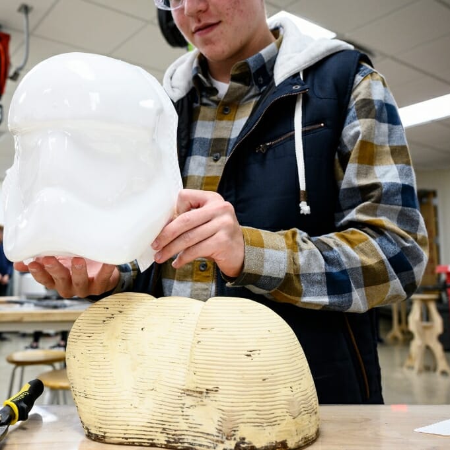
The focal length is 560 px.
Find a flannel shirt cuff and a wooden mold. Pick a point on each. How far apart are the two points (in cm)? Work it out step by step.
Flannel shirt cuff: pixel (261, 260), depth ≈ 81.2 cm
Wooden mold: pixel (190, 374), depth ≈ 74.8 cm
Offset in the image plane ≈ 18.1 cm
Depth offset = 81.2 - 74.8 = 6.4 cm
Straight-line distance = sqrt(offset in the image plane^2 + depth offset^2) = sqrt(18.1^2 + 6.4^2) = 19.2 cm
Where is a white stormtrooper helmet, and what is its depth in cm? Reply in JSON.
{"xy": [89, 162], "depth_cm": 75.4}
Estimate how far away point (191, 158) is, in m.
1.090
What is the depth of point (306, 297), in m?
0.867
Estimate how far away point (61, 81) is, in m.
0.739
